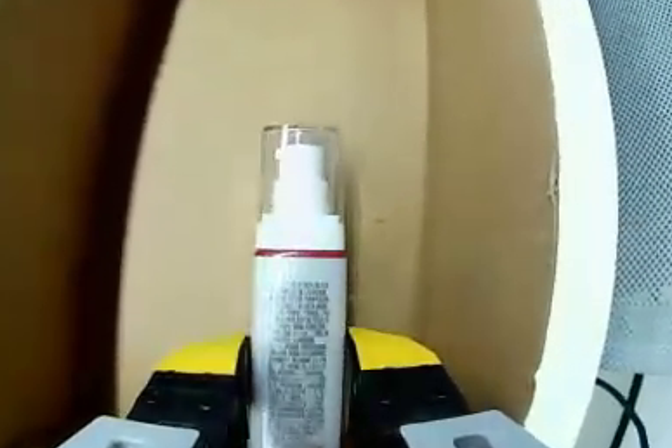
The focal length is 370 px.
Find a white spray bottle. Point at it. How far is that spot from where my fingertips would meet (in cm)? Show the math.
Where the fingertips would meet: pixel (292, 312), depth ≈ 12.4 cm
White spray bottle: pixel (301, 349), depth ≈ 9.4 cm
Ahead = object depth − fingertip depth = 9.4 − 12.4 = -3.0 cm
Right of the fingertips ≈ 0.3 cm
Down from the fingertips ≈ -0.1 cm
Straight-line distance = √(ahead² + right² + down²) = √((-3.0)² + 0.3² + (-0.1)²) = 3.0 cm
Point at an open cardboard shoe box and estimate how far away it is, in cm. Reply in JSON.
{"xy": [304, 19], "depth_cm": 16.6}
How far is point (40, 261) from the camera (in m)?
0.11
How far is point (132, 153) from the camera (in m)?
0.15
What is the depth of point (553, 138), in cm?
6.5
